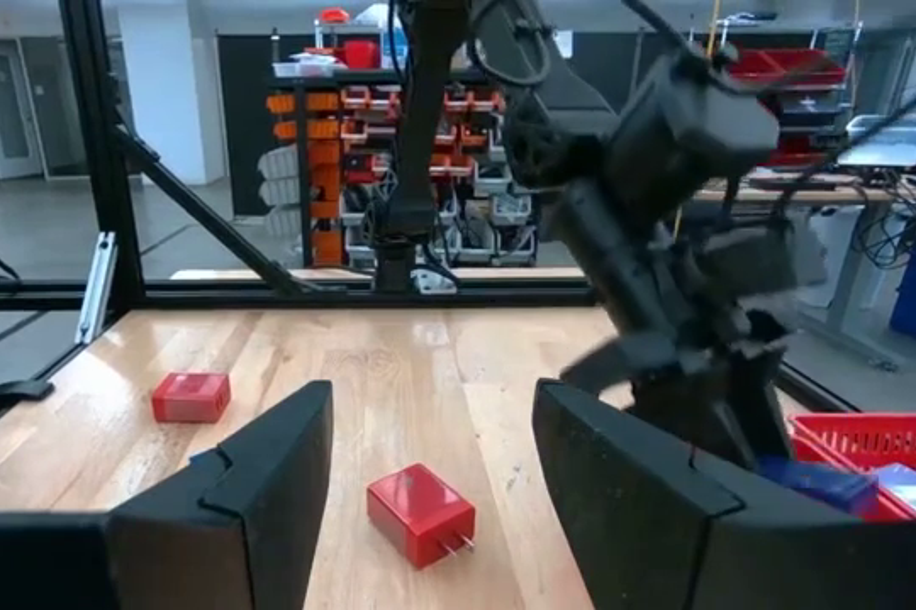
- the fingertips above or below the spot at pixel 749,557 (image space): Above.
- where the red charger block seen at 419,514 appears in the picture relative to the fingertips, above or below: Below.
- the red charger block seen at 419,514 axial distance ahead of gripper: 6.8 inches.
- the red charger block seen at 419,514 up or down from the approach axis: Down.
